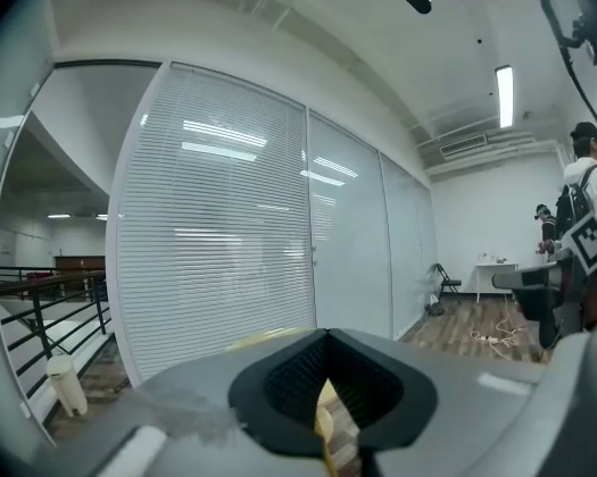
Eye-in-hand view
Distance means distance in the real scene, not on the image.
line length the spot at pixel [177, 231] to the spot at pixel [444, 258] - 4.30 m
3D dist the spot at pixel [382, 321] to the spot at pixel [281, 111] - 2.33 m
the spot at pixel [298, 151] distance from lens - 1.27 m
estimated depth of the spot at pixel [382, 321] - 1.70 m
